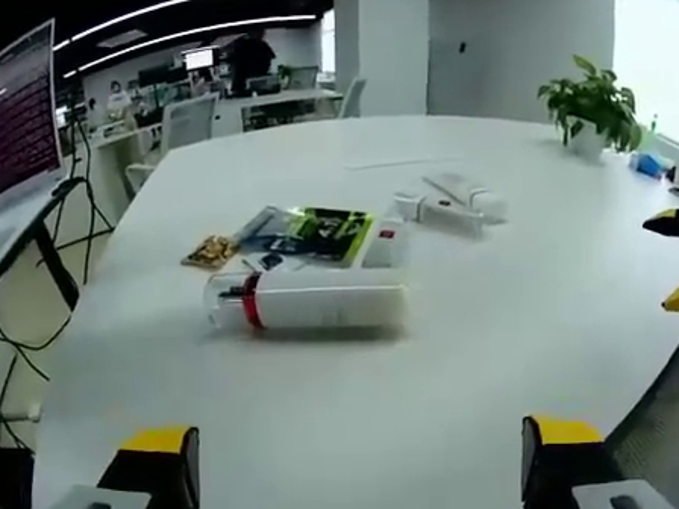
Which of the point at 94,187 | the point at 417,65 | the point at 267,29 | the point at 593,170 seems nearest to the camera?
the point at 593,170

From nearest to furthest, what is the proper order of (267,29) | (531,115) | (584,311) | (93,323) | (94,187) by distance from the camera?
(584,311), (93,323), (94,187), (531,115), (267,29)

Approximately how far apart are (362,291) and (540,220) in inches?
13.53

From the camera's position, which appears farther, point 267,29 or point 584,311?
point 267,29

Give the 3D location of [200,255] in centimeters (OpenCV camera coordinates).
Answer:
(-17.1, -0.1, 37.1)

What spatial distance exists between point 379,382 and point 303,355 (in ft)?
0.207

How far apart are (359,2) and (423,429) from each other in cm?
331.0

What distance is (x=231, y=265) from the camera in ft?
1.149

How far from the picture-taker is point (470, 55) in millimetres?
2855

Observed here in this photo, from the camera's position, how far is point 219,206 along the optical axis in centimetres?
49.6

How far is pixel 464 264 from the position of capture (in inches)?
13.06

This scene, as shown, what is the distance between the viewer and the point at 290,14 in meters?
4.731

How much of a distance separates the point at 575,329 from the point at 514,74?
3.217 metres

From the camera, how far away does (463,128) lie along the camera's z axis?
101.6 cm

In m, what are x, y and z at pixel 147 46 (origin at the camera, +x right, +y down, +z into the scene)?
(-3.394, -3.690, 4.001)

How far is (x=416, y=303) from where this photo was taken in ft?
0.934

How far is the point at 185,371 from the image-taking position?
228 mm

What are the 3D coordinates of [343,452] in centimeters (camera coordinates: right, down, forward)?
(0.1, 12.2, 17.2)

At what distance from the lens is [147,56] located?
4.118 metres

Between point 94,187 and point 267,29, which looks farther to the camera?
point 267,29

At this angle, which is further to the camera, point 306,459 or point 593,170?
point 593,170

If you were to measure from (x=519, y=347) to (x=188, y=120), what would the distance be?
73.81 inches

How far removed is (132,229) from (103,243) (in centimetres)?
214.6
